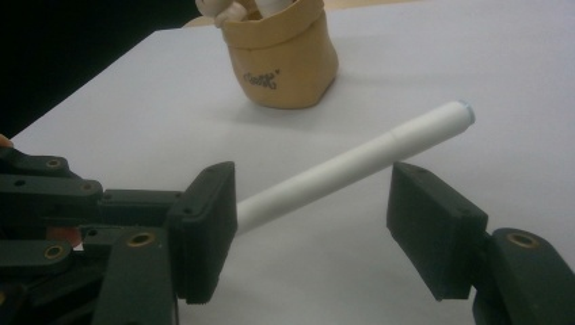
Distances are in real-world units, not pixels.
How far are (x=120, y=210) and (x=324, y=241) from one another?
98 mm

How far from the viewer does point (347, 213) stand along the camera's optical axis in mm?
161

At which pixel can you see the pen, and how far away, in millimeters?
(353, 163), 109 millimeters

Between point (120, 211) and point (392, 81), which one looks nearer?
point (120, 211)

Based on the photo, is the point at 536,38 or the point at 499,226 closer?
the point at 499,226

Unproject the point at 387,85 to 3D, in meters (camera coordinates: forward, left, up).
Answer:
(0.224, -0.076, 0.058)

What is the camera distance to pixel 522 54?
198 millimetres

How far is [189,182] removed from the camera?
224 millimetres

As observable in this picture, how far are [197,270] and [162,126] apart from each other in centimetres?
26.2

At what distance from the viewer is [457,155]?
0.16 metres

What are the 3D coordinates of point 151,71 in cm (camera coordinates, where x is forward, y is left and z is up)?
(42.2, 19.5, 13.2)

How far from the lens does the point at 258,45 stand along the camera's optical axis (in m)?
0.20

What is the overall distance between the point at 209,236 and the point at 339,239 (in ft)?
0.32

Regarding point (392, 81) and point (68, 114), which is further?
point (68, 114)

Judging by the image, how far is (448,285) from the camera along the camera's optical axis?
0.07m

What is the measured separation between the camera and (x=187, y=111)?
0.30m

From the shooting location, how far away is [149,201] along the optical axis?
0.317 ft

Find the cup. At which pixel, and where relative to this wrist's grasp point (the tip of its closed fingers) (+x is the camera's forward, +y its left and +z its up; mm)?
[289,61], offset (93, 7, 77)
